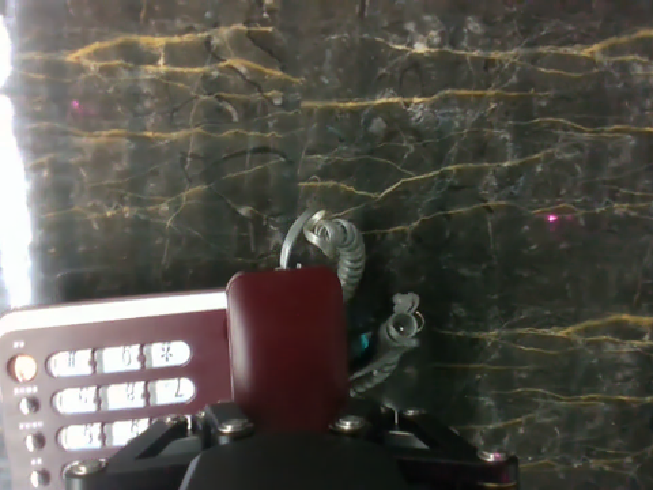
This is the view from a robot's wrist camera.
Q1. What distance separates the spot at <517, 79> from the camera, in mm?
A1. 306 mm

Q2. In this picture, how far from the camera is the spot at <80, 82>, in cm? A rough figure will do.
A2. 30 cm

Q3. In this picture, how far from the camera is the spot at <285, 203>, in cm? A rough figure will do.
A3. 32 cm

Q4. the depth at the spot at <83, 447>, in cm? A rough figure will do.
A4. 29 cm

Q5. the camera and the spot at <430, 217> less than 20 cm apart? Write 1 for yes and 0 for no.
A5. 0

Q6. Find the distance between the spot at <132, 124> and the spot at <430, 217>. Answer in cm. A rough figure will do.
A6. 16 cm

